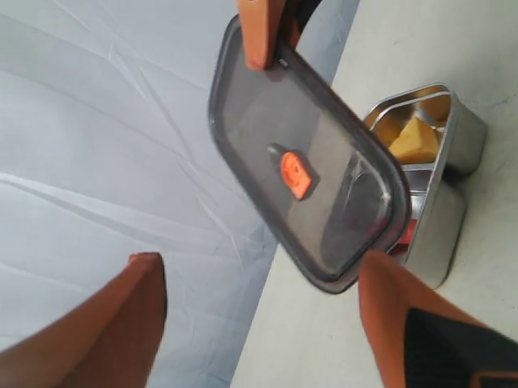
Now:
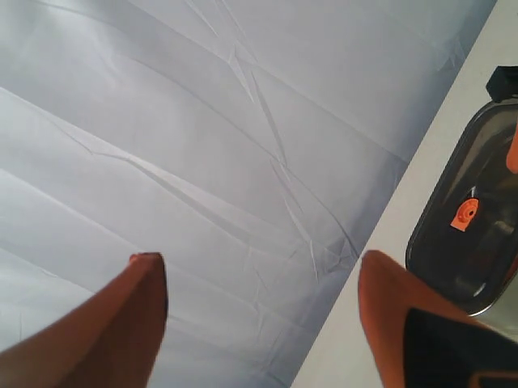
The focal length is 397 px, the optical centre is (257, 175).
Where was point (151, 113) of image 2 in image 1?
[28, 126]
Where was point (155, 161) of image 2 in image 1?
[43, 178]
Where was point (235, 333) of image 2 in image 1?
[166, 344]
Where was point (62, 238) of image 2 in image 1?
out of view
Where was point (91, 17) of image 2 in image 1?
out of view
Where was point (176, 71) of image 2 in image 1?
[51, 75]
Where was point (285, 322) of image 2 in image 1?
[217, 320]
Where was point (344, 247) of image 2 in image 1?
[265, 233]
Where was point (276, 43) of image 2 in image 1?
[161, 34]
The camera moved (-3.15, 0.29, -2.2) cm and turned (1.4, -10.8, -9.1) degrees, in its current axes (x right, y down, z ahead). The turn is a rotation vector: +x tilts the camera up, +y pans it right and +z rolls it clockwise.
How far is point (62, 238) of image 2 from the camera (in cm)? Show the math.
Same point in image 1: out of view, so can't triangulate
Estimated depth: about 69.7 cm
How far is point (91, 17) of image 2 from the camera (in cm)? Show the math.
Same point in image 1: out of view, so can't triangulate
Estimated depth: about 68.2 cm
